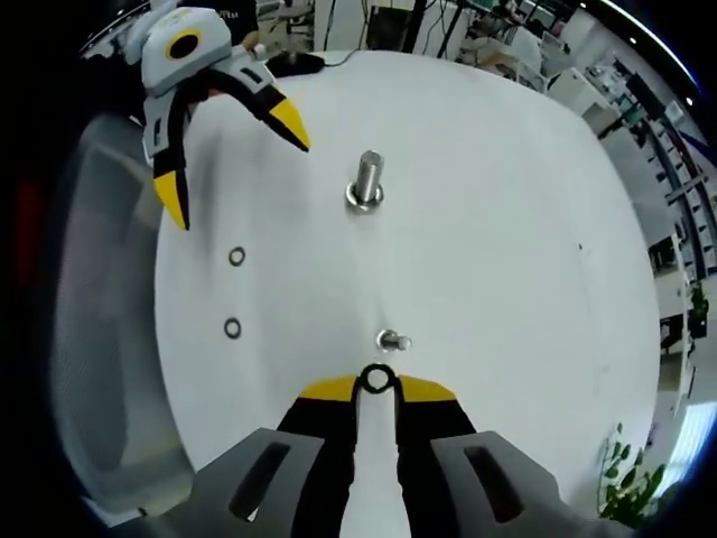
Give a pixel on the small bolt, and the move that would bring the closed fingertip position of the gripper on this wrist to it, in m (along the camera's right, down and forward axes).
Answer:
[389,340], offset (0.014, -0.008, 0.062)

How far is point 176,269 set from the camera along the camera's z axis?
19.0 centimetres

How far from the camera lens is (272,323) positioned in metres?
0.192

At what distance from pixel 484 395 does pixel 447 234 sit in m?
0.171

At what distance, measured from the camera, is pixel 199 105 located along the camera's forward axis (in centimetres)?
24.9

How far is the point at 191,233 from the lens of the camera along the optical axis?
201 mm

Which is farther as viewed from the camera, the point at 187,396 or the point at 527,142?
the point at 527,142

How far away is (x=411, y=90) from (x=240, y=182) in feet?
0.976

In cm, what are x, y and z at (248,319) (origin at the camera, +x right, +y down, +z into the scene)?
(-10.6, 4.1, 19.0)

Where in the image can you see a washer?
(378, 379)

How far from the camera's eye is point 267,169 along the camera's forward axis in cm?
22.8

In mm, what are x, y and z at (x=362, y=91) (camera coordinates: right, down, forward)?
(-8, -274, 280)

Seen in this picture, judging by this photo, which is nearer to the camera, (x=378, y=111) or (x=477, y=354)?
(x=477, y=354)

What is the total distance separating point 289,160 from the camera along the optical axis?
234 mm

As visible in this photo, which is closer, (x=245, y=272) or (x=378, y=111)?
(x=245, y=272)

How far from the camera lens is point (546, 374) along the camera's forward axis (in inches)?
8.23

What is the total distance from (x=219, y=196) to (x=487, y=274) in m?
0.303

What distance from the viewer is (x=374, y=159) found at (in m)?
0.167

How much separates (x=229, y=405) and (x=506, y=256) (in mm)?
328
